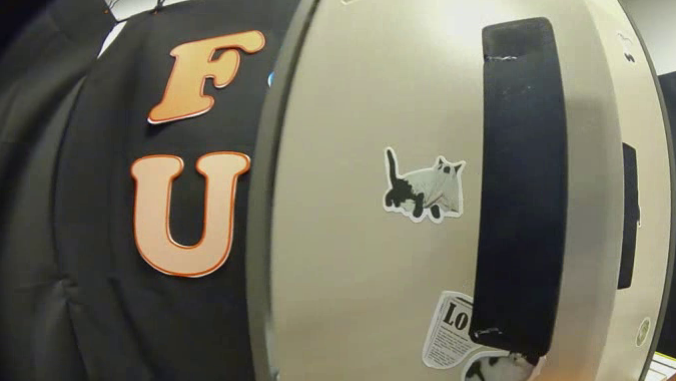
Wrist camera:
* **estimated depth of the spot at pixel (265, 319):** 10.7 inches.
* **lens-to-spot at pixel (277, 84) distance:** 12.3 inches.
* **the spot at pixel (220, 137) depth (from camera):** 30.5 inches.
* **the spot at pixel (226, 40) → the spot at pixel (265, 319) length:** 35.8 inches.
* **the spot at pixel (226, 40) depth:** 32.9 inches.
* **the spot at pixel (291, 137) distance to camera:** 11.3 inches.
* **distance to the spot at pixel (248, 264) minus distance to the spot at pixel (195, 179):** -18.5 inches.
